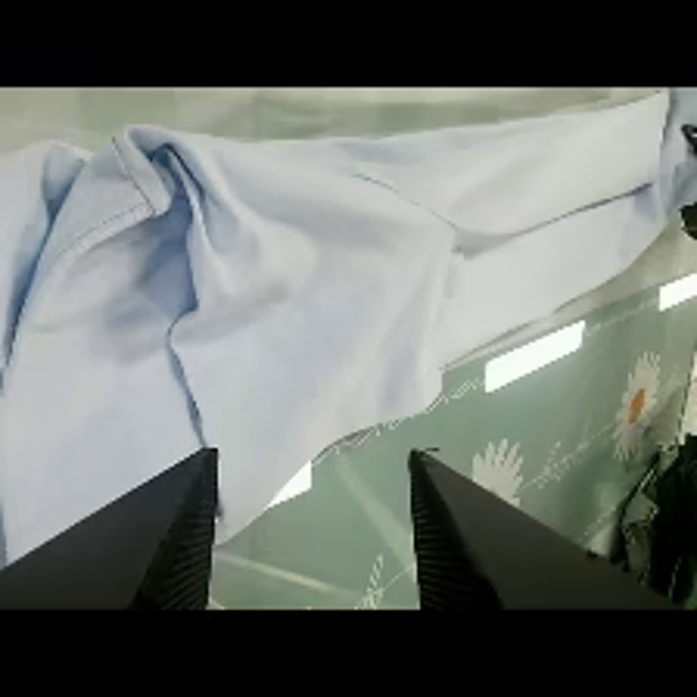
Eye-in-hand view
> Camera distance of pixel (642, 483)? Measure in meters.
Somewhere near 0.844 m.
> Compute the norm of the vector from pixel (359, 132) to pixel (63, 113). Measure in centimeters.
It's about 15.1 cm.
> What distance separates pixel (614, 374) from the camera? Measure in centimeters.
About 70.0 cm from the camera.
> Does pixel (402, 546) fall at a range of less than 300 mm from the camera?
No.
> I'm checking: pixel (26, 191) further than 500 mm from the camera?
No.
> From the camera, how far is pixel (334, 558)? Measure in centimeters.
That's 42.3 cm.
